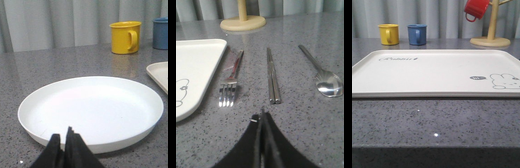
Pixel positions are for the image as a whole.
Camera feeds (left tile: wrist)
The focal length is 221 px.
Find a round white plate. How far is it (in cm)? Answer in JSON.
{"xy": [92, 109], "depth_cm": 31.4}
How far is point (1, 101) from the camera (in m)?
0.373
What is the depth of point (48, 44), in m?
0.690
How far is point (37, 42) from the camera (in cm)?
68.8
